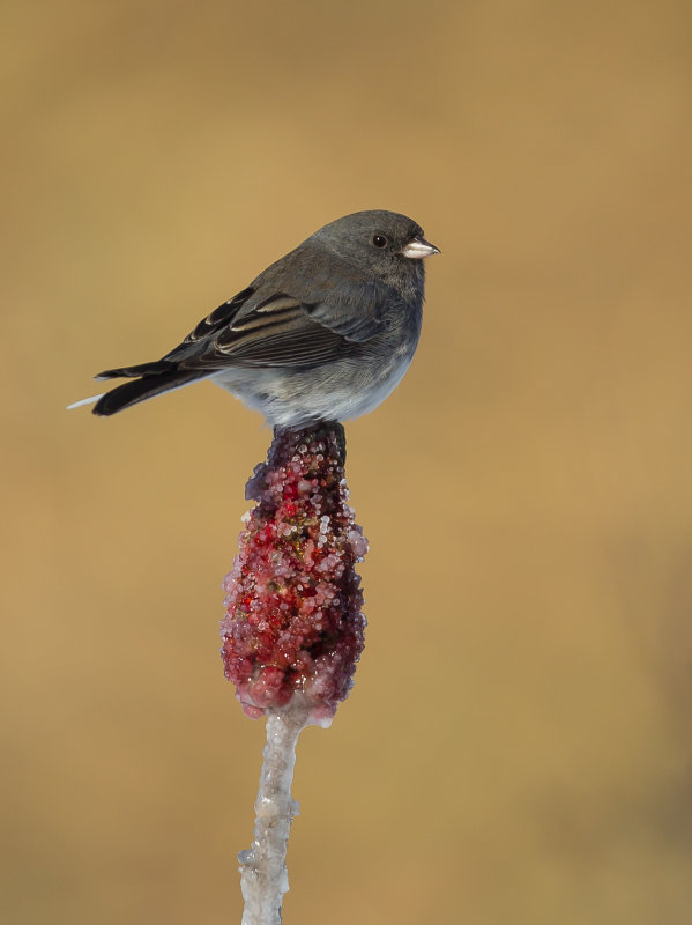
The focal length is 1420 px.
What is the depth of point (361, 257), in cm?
55.4
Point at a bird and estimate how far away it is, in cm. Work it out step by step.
Position in the image: (305, 327)
Endpoints: (97, 414), (437, 251)
Span in the image = √((437 - 97)² + (414 - 251)²) = 377 px
True span ≈ 13.5 cm
Distance = focal length · true span / span in the image = 1420 · 13.5 / 377 = 50.8 cm
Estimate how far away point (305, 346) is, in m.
0.493
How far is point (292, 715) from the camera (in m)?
0.421
